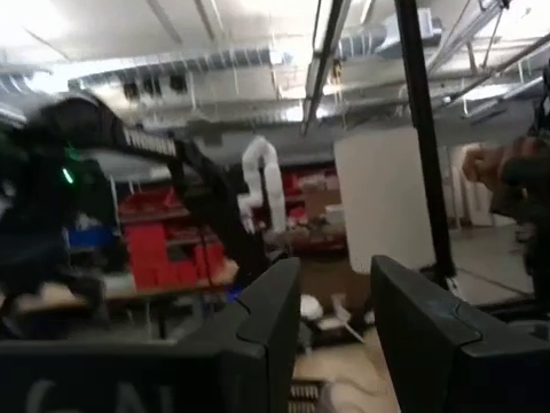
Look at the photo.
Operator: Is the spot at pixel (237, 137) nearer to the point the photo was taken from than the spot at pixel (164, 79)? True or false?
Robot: false
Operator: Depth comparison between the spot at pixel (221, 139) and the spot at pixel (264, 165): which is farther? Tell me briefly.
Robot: The spot at pixel (221, 139) is farther.
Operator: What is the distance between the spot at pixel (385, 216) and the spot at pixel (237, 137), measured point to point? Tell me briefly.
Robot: Roughly 4.42 m.
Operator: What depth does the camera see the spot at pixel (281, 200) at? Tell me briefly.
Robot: Somewhere near 2.33 m.
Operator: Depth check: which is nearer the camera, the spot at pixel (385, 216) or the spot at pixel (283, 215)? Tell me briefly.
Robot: That would be the spot at pixel (385, 216).
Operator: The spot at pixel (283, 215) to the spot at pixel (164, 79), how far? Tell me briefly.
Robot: It comes to 2.61 m.
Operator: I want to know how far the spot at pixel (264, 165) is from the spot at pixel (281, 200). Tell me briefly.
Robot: Roughly 0.24 m in a straight line.
